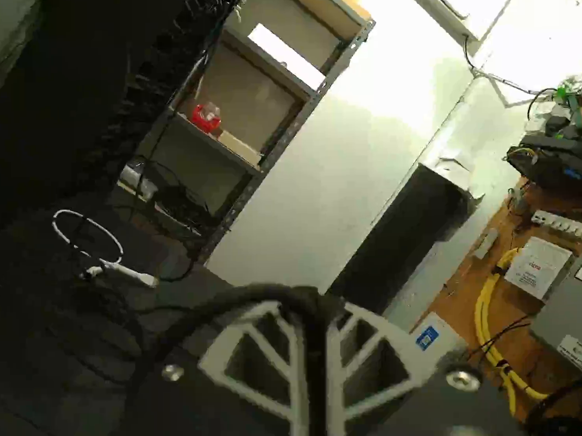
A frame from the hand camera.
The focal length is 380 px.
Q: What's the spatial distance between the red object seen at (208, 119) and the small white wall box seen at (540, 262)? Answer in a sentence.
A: The actual distance between the red object seen at (208, 119) and the small white wall box seen at (540, 262) is close to 49.5 in.
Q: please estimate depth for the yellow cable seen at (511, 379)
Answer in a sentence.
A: Seen from the camera, the yellow cable seen at (511, 379) lies at a depth of 40.8 in.
